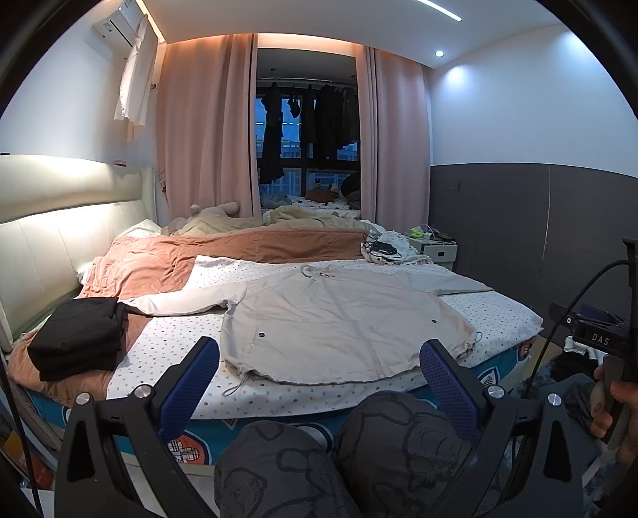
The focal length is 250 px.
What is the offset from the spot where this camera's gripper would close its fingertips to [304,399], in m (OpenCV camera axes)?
(-0.021, 0.195, 0.263)

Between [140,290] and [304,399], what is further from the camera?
[140,290]

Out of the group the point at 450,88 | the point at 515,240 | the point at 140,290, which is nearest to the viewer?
the point at 140,290

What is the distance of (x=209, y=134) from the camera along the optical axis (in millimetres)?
1607

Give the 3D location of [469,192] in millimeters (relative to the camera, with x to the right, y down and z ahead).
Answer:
(1264, -647, 1682)

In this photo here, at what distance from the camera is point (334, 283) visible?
919 mm

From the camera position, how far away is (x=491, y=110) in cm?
127.4

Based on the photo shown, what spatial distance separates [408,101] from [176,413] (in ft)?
8.474

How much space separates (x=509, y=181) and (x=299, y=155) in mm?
2242

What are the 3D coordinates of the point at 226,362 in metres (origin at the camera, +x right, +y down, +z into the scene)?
(-0.178, 0.184, 0.443)

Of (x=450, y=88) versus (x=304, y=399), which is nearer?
(x=304, y=399)

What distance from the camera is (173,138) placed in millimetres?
1562

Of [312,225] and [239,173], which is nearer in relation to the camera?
[312,225]

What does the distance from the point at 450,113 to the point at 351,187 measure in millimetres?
1315

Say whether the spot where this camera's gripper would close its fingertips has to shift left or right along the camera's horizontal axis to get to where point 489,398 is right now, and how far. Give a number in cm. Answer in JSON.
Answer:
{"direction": "right", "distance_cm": 6.3}

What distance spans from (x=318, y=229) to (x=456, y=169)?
146.5 centimetres

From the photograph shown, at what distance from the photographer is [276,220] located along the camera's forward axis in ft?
5.199

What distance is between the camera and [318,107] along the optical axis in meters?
2.198

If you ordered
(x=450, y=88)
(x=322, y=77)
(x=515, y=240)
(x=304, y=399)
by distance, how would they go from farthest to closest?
(x=322, y=77) → (x=450, y=88) → (x=515, y=240) → (x=304, y=399)

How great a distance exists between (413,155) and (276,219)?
142.4cm

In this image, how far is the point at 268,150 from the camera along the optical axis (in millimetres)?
2156

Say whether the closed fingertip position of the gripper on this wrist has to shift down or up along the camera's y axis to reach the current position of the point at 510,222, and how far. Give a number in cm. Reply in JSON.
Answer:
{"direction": "up", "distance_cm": 36.9}

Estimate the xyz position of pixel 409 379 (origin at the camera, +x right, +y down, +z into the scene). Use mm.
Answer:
(185, 217, 433)

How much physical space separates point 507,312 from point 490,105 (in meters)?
1.760

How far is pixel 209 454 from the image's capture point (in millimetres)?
324

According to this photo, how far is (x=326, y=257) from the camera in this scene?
4.216 ft

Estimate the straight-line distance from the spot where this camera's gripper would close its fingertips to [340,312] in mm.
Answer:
575
